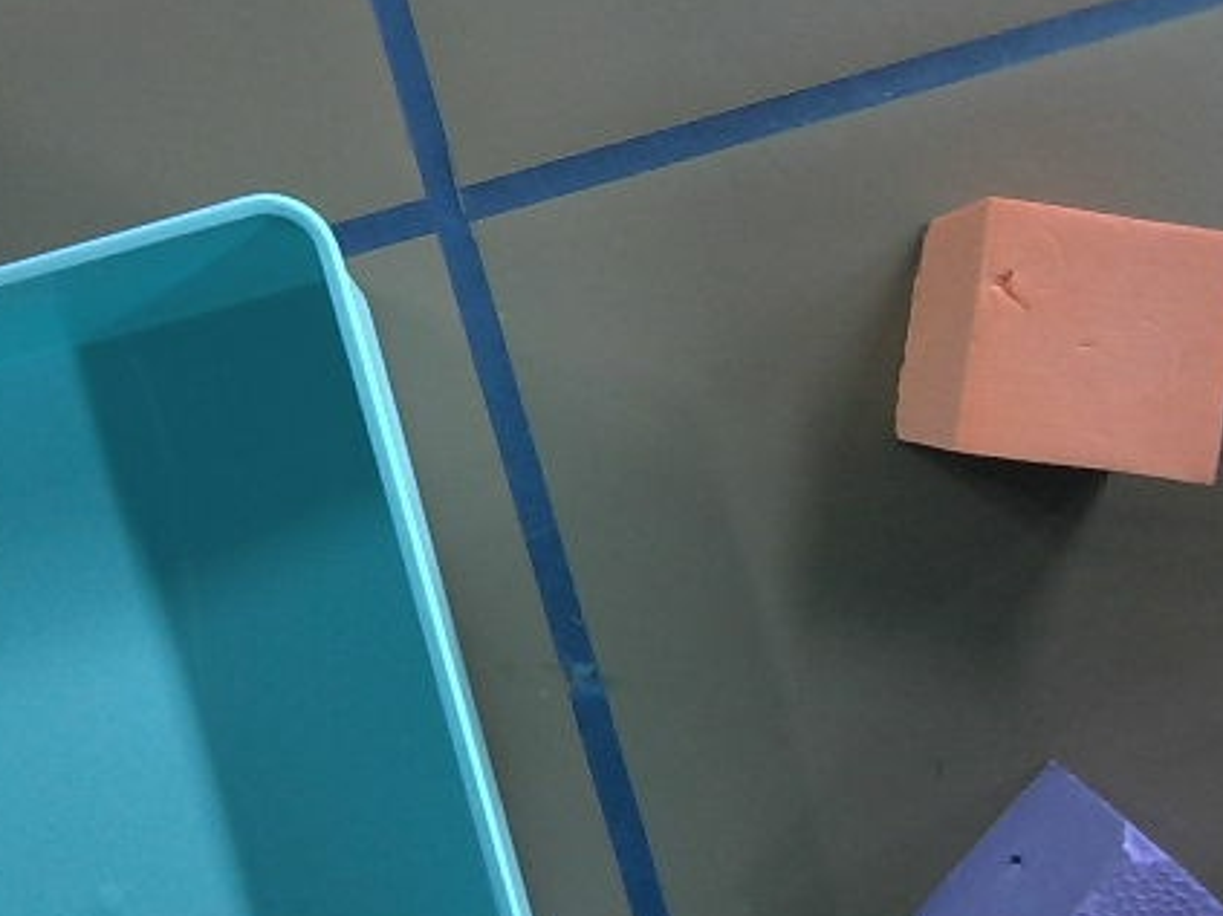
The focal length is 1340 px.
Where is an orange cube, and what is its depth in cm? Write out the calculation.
Location: (1074, 330)
Edge pixels: (1053, 462), (1089, 213)
Size in pixels = sqrt((1089 - 1053)^2 + (462 - 213)^2) = 252 px
True size: about 5.9 cm
Distance = focal length * true size / size in pixels = 1340 * 5.9 / 252 = 31.4 cm
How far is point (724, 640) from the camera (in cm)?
37.5
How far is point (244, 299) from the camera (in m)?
0.366
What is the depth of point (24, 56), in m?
0.369
